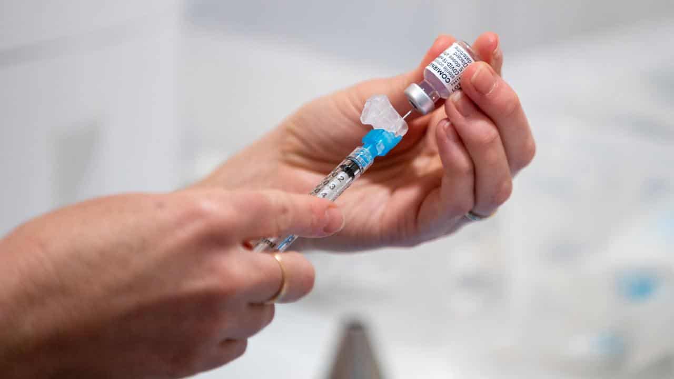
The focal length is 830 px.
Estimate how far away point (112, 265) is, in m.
0.30
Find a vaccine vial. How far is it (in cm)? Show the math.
Position in the image: (440, 77)
Endpoints: (413, 107), (469, 46)
Size in pixels = √((469 − 413)² + (107 − 46)²) = 83 px
Physical size ≈ 3.6 cm
Distance from the camera = focal length × physical size / size in pixels = 830 × 3.6 / 83 = 36.0 cm
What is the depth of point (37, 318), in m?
0.30
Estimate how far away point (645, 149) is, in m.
0.52
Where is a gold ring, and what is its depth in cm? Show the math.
Position in the image: (283, 282)
Endpoints: (278, 301), (280, 253)
Size in pixels = √((280 − 278)² + (301 − 253)²) = 48 px
Physical size ≈ 1.9 cm
Distance from the camera = focal length × physical size / size in pixels = 830 × 1.9 / 48 = 32.9 cm
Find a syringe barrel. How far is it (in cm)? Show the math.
Position in the image: (327, 191)
Endpoints: (254, 250), (368, 150)
Size in pixels = √((368 − 254)² + (250 − 150)²) = 152 px
Physical size ≈ 6.9 cm
Distance from the camera = focal length × physical size / size in pixels = 830 × 6.9 / 152 = 37.7 cm
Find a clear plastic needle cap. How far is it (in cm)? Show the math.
Position in the image: (383, 115)
Endpoints: (365, 102), (406, 132)
Size in pixels = √((406 − 365)² + (132 − 102)²) = 51 px
Physical size ≈ 2.3 cm
Distance from the camera = focal length × physical size / size in pixels = 830 × 2.3 / 51 = 37.4 cm
